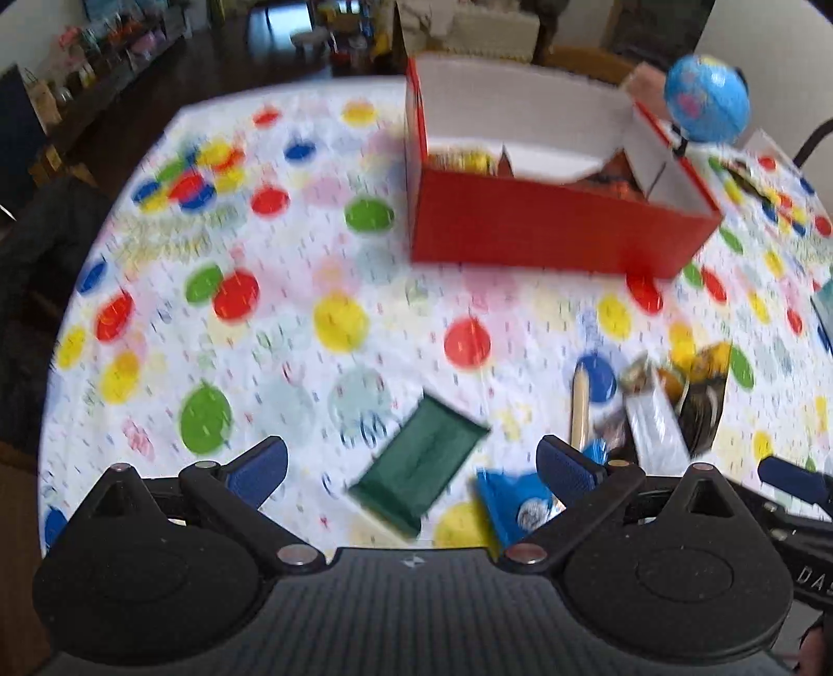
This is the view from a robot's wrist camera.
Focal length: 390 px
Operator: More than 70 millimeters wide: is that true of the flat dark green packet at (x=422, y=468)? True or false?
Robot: false
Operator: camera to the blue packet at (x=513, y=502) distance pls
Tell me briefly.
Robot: The blue packet at (x=513, y=502) lies at roughly 213 millimeters from the camera.
